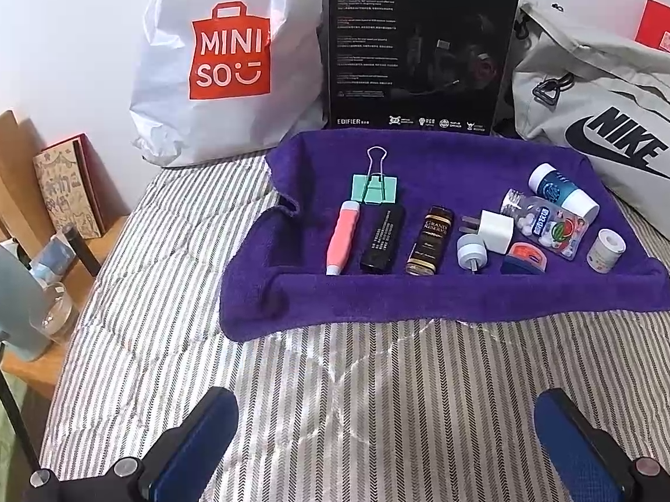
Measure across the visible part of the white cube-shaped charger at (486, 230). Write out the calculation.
Physical size ~ 4.3 cm
Edges: (463, 224), (512, 237)
Apparent size = sqrt((512 - 463)**2 + (237 - 224)**2) = 51 px
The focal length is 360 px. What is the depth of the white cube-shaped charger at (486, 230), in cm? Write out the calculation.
Distance from the camera = focal length * physical size / apparent size = 360 * 4.3 / 51 = 30.4 cm
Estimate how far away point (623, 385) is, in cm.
22.7
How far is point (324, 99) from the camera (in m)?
0.39
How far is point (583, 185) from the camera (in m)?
0.35
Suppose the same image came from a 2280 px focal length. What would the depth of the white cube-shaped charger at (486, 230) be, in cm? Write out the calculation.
Distance from the camera = focal length * physical size / apparent size = 2280 * 4.3 / 51 = 192.2 cm
